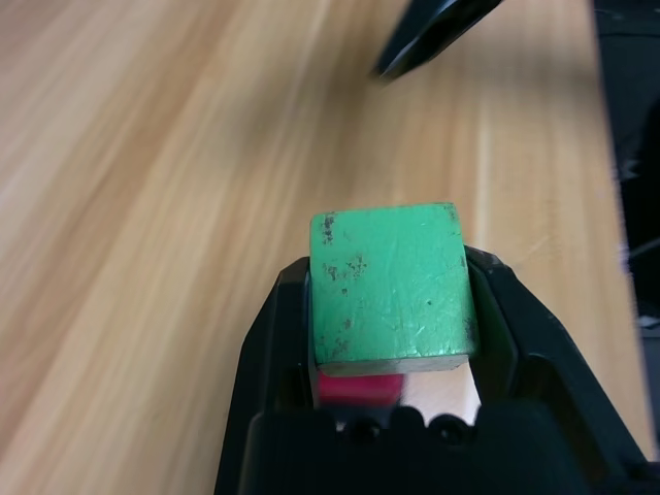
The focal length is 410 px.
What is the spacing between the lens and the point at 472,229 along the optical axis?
25.3 centimetres

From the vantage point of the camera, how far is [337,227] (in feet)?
0.40

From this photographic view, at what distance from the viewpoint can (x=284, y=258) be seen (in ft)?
0.80

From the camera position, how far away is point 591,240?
0.25 m

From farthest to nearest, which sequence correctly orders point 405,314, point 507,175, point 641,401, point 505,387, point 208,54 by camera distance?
point 208,54, point 507,175, point 641,401, point 405,314, point 505,387

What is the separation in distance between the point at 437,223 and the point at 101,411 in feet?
0.63

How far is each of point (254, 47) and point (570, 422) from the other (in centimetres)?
33.5

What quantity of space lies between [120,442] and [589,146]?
1.115ft

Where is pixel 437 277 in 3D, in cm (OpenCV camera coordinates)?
(2.9, 0.8, 11.1)

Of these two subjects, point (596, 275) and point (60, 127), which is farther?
point (60, 127)

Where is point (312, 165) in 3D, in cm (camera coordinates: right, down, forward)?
(-1.1, -5.6, 27.4)

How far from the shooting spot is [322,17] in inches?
13.60

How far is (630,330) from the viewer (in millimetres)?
225

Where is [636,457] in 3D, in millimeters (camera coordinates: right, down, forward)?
(47, 32, 63)

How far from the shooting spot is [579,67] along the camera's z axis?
1.050 ft

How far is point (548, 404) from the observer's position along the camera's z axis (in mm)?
81

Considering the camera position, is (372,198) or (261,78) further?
(261,78)

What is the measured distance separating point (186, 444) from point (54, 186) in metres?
0.19

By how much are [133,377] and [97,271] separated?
6.9 centimetres

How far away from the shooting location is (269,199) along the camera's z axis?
0.858 feet

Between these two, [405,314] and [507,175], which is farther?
[507,175]

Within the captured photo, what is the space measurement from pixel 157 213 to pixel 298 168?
0.09 meters

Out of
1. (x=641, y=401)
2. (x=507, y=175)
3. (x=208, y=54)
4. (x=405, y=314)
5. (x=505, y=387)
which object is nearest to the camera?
(x=505, y=387)
